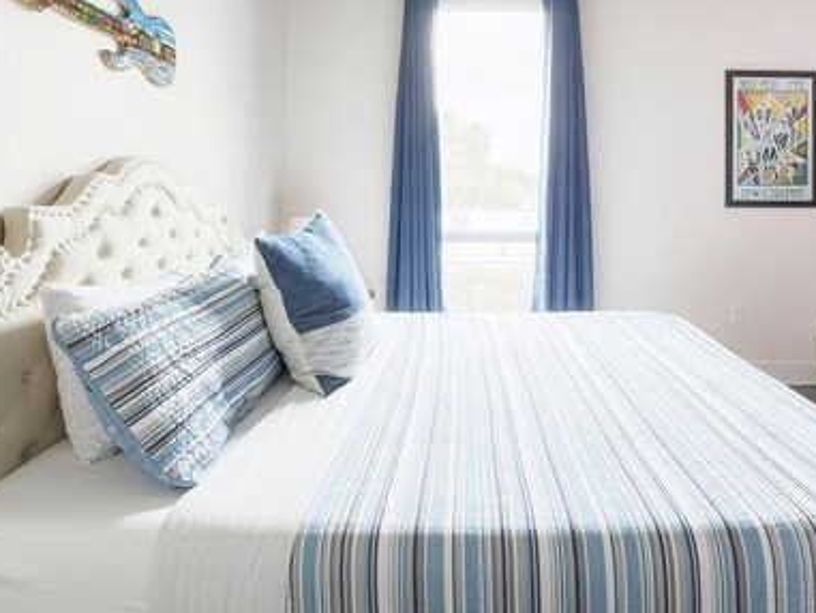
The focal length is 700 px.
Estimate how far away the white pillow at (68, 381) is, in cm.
140.4
